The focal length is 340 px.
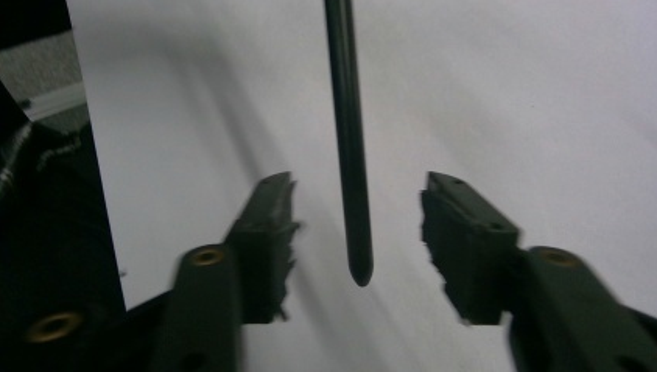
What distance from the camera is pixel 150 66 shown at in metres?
0.224

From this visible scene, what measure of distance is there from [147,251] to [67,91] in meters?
1.035

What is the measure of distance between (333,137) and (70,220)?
0.187 metres

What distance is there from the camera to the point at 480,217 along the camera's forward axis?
74mm

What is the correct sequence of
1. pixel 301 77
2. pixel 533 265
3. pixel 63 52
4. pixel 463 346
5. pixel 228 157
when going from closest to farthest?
pixel 533 265 → pixel 463 346 → pixel 228 157 → pixel 301 77 → pixel 63 52

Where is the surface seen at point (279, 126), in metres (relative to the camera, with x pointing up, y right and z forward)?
(0.034, -0.028, 0.197)

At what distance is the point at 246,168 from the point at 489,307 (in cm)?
14.1

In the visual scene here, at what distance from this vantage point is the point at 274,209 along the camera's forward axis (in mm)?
83

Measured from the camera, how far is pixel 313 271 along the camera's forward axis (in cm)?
15.7

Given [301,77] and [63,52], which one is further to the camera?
[63,52]

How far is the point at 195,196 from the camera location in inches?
6.97

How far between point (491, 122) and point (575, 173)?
5.1cm

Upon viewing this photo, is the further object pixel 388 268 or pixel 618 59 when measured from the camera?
pixel 618 59

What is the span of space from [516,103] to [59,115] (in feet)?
3.556

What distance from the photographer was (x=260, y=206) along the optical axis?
0.085 meters

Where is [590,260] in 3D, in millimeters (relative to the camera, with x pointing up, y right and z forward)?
(-35, 122, 156)

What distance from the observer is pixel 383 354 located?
0.460ft

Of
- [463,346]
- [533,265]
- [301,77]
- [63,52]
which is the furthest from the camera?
[63,52]

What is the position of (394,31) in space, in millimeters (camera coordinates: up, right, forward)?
(108, 46, 236)

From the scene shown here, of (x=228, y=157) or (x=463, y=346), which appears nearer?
(x=463, y=346)

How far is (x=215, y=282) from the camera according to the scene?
0.063 m

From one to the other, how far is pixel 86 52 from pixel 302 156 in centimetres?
17.7

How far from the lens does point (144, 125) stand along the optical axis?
20.0 centimetres
